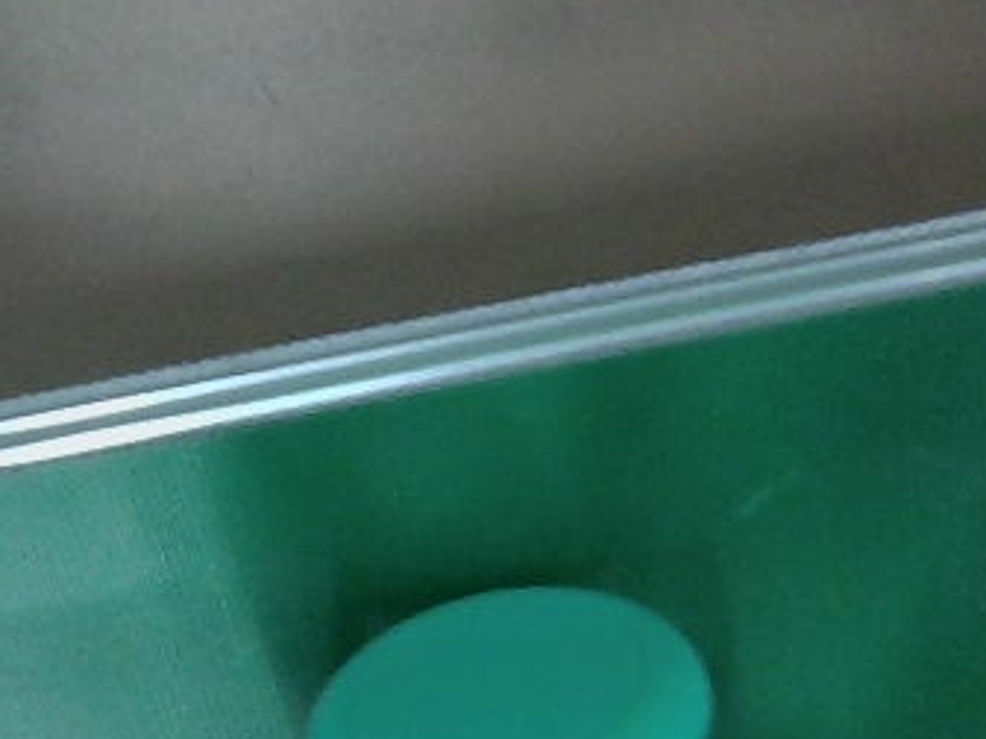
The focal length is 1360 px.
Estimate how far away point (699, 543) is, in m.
0.15
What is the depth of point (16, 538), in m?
0.14
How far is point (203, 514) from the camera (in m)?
0.14
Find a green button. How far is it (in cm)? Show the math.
Location: (506, 725)
Edge pixels: (309, 728), (708, 728)
Size in pixels = 708 - 309 = 399 px
Physical size ~ 3.9 cm
Distance from the camera = focal length * physical size / size in pixels = 1360 * 3.9 / 399 = 13.3 cm
